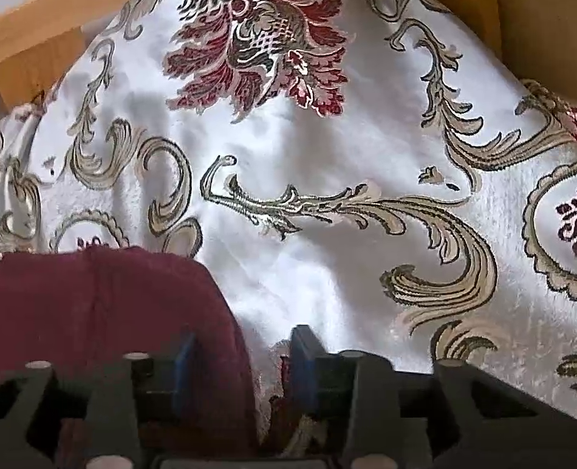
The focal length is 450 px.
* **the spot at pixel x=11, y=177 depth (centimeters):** 31.6
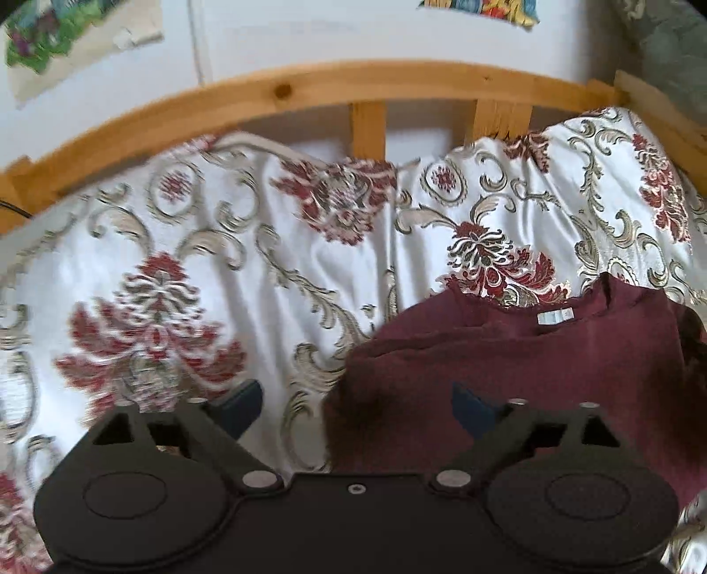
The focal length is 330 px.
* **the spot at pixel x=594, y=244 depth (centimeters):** 32.4
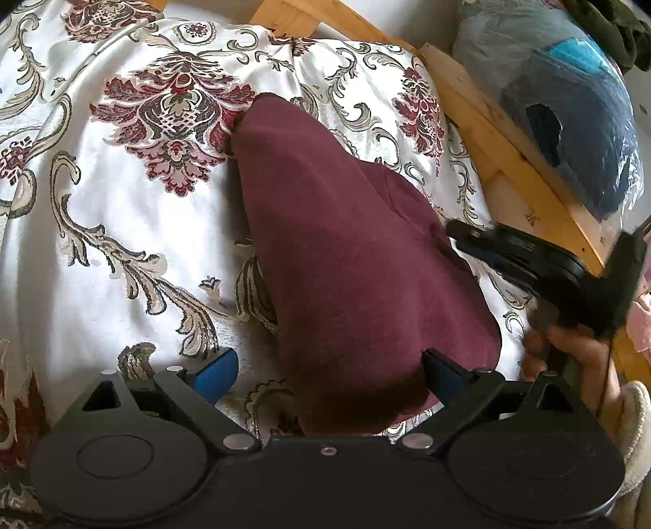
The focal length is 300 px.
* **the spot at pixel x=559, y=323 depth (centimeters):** 19.6
